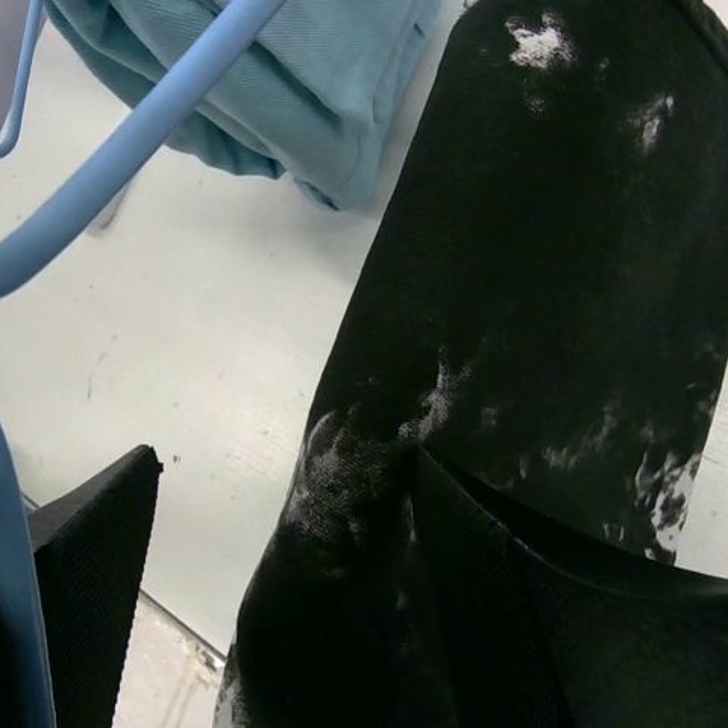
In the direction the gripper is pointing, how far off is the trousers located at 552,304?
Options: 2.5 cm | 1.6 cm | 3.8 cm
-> 3.8 cm
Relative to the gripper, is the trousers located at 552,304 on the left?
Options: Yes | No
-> No
